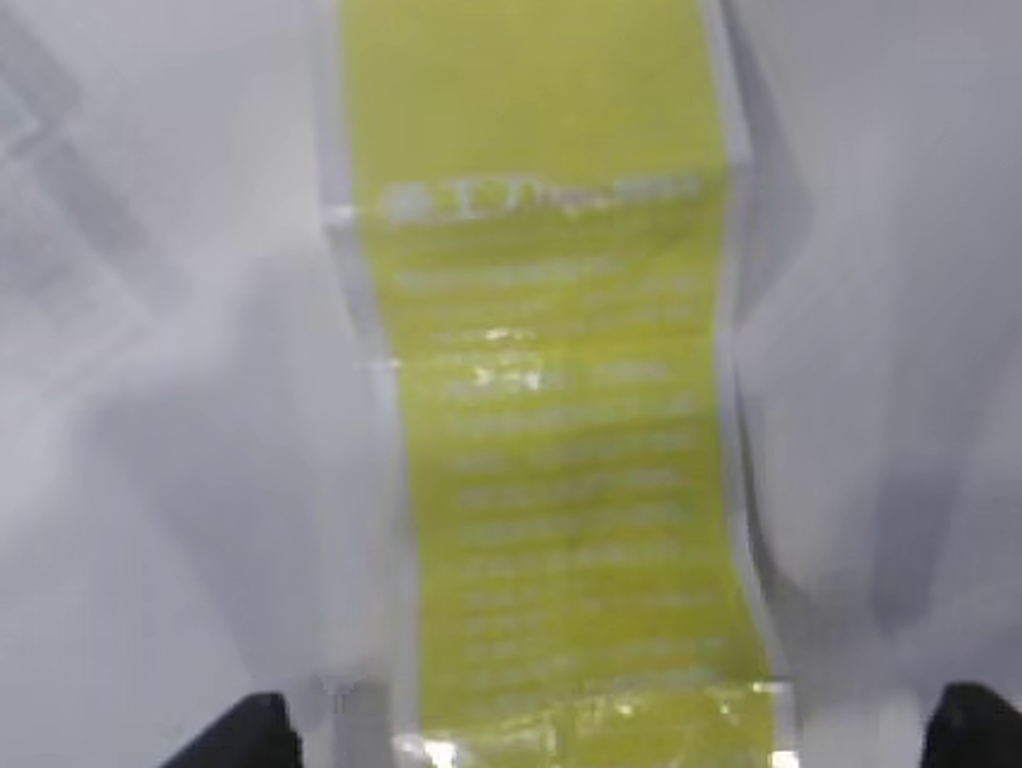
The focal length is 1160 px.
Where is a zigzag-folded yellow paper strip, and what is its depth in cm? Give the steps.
Location: (566, 502)
Opposite edges: (405, 428), (717, 394)
Apparent size = √((717 − 405)² + (428 − 394)²) = 314 px
True size ≈ 3.3 cm
Depth = focal length × true size ÷ apparent size = 1160 × 3.3 ÷ 314 = 12.2 cm
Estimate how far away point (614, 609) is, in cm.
11.6
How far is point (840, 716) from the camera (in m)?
0.138
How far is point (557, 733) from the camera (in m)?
0.111
